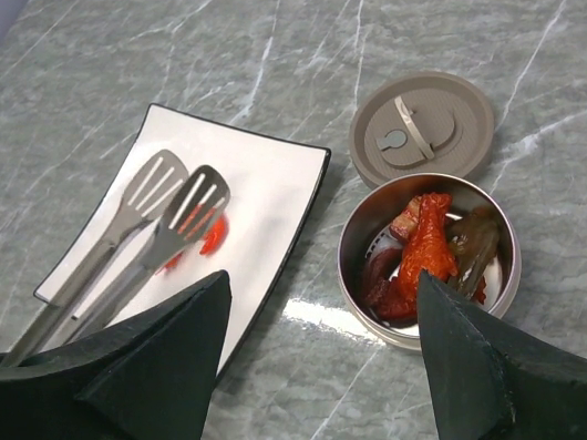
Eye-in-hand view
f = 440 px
1. Between the greyish-brown lid and the image centre, which has the larger pixel x-coordinate, the object or the centre?
[a] the object [b] the centre
a
2. Someone sees this photo directly on a screen. Which half, left or right, should they look at to find the greyish-brown lid?
[a] left [b] right
b
